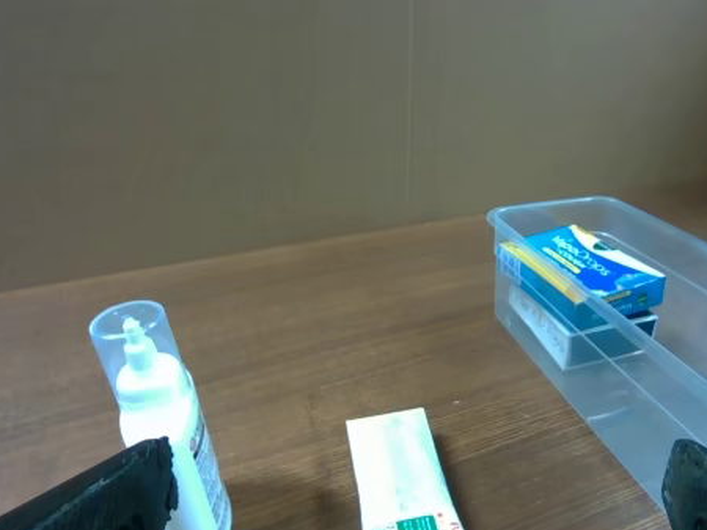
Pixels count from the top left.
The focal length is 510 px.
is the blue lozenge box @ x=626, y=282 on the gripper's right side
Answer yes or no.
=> yes
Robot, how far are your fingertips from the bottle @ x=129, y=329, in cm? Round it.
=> 16
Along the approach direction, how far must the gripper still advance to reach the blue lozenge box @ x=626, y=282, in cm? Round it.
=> 26
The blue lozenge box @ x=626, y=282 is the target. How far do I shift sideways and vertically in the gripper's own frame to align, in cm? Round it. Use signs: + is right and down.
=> (15, 9)
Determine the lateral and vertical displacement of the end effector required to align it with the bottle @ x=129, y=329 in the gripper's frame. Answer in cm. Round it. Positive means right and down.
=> (-12, 4)
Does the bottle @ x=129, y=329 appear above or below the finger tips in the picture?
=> above
